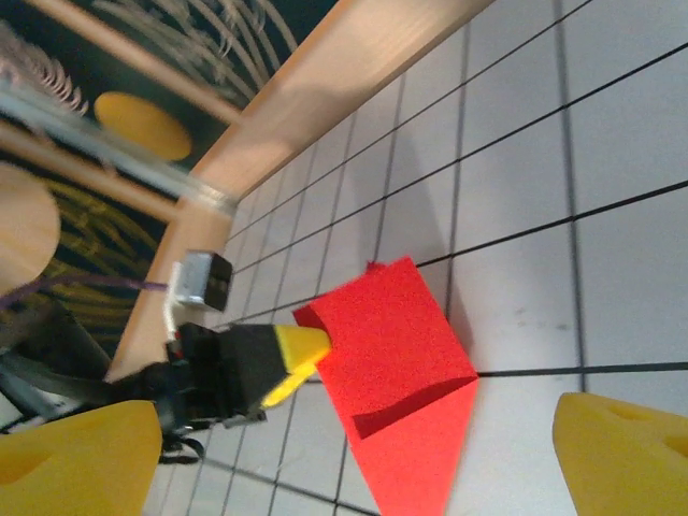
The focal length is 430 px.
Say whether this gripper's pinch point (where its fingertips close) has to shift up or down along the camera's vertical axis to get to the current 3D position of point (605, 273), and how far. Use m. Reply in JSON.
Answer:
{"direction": "up", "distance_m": 0.028}

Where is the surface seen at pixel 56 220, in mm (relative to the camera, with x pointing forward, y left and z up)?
(777, 531, 77)

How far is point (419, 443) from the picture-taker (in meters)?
0.27

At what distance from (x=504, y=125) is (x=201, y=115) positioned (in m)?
0.56

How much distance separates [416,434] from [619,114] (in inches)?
9.82

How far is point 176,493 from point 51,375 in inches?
16.74

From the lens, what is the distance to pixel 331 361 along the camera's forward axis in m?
0.29

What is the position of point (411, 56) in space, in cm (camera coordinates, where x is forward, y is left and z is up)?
(55.6, -8.9, 27.1)

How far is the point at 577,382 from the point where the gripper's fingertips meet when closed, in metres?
0.19

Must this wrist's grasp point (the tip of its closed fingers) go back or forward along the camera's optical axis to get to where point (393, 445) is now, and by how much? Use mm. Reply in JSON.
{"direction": "forward", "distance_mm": 173}

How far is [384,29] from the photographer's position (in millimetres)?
534

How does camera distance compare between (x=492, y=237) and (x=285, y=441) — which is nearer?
(x=492, y=237)

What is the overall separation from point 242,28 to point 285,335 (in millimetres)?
484

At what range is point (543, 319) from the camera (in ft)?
0.87

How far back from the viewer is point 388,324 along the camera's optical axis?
294 mm

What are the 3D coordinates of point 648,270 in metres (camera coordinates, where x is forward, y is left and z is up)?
(0.229, -0.166, -0.004)

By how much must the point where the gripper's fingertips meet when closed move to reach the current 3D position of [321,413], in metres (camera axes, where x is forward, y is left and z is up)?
(0.313, 0.023, -0.110)

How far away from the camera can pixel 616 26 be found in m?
0.31

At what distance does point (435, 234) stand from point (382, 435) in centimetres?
18.4

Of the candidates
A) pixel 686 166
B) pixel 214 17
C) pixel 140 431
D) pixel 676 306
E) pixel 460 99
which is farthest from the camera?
pixel 214 17

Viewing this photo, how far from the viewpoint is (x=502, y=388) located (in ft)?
0.89

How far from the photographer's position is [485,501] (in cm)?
24.9

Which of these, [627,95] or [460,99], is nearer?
[627,95]

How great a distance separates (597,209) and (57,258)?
84.4 cm

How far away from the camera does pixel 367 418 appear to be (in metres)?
0.27

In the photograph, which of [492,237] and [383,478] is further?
[492,237]

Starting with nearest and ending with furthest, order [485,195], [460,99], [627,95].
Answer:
[627,95] → [485,195] → [460,99]
